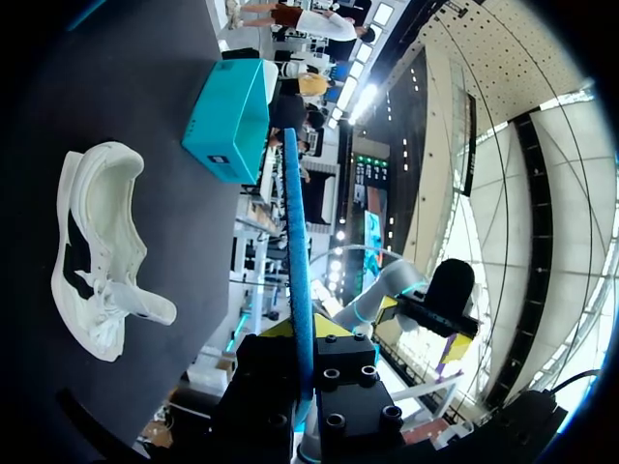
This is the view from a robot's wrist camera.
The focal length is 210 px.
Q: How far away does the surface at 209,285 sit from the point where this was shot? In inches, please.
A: 28.1 in
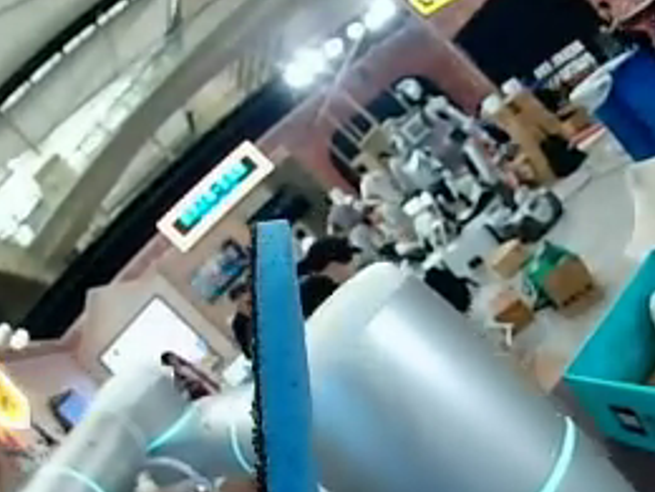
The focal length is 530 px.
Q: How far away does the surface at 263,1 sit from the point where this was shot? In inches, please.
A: 259.5 in
